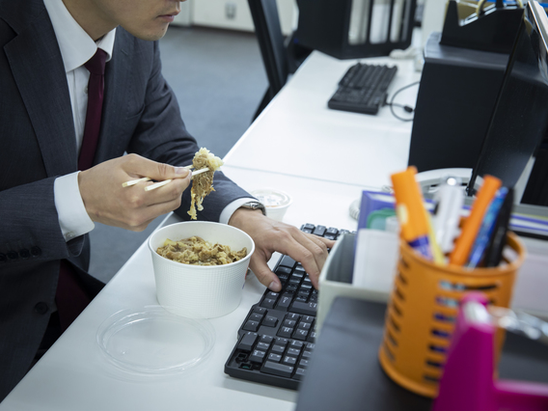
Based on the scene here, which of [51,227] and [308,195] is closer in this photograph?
[51,227]

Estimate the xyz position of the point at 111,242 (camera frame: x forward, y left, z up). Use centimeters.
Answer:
(262, 78, -18)

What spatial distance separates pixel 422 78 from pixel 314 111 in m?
0.56

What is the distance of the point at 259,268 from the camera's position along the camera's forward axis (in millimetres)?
922

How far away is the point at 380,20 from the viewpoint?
7.22 feet

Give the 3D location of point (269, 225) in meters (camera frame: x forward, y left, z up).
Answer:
(1.01, 0.01, -0.04)

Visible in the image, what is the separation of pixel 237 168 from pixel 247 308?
618 millimetres

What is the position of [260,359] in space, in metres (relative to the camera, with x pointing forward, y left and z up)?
(0.73, 0.02, -0.20)

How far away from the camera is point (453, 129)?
138 centimetres

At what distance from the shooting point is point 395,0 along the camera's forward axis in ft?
7.11

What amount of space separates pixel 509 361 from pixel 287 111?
1.48 metres

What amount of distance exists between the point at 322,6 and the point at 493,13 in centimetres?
86

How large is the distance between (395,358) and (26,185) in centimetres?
72

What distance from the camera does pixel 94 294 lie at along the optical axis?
121 centimetres

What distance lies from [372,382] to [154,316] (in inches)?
18.8

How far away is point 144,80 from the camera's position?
132cm

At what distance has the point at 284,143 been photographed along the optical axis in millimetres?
1611

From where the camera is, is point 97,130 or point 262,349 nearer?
point 262,349

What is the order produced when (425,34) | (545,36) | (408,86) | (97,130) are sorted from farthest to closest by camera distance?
(425,34), (408,86), (97,130), (545,36)

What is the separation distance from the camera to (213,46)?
5805mm

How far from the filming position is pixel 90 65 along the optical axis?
1.17 meters

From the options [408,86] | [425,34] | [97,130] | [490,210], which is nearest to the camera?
[490,210]

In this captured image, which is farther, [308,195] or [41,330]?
[308,195]
